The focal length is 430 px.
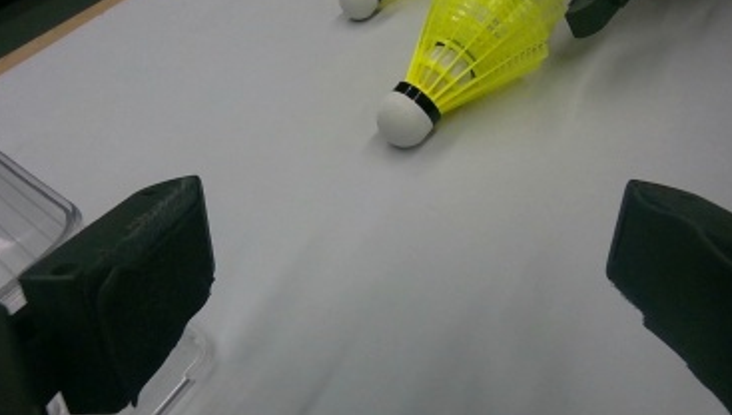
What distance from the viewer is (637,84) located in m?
0.212

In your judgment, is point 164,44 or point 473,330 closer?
point 473,330

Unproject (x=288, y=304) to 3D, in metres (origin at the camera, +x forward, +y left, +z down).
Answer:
(0.170, 0.030, 0.038)

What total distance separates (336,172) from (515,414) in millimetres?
131

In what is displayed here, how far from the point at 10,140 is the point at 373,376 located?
0.295 m

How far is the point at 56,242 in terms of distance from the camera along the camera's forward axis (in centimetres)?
21.5

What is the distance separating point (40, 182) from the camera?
9.97 inches

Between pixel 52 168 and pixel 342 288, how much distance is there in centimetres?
20.6

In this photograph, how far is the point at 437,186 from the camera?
19.4cm

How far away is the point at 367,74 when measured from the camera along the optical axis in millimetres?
262

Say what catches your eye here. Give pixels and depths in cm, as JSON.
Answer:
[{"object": "yellow shuttlecock", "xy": [475, 42], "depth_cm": 20.3}]

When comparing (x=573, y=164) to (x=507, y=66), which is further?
(x=507, y=66)

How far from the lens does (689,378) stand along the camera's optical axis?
126 mm

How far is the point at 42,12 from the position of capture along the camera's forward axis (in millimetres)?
1452

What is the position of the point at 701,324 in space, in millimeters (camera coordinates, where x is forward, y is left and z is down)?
(65, -52, 18)

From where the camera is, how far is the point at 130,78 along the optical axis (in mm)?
315

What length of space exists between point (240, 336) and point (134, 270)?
10.6 cm

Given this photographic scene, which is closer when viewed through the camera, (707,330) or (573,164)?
(707,330)
